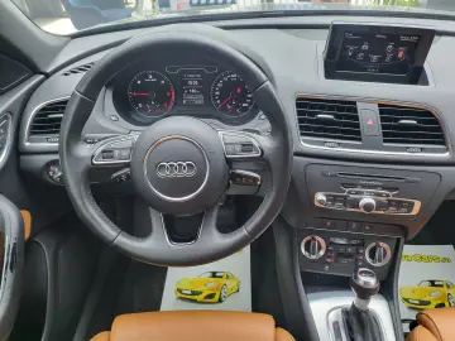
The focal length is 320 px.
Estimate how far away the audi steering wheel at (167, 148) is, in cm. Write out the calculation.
Endpoints: (59, 149), (292, 149)
Real size ≈ 39.2 cm
Size in the image = 292 − 59 = 233 px
Depth = focal length × real size ÷ size in the image = 320 × 39.2 ÷ 233 = 53.8 cm
